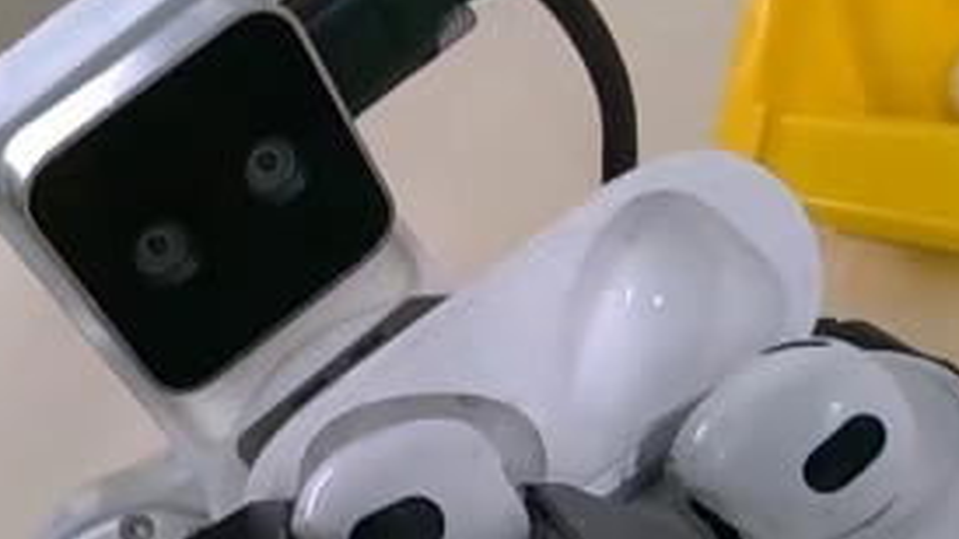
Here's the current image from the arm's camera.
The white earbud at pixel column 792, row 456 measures 2.2 centimeters across.
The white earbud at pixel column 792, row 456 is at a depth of 12.7 centimeters.
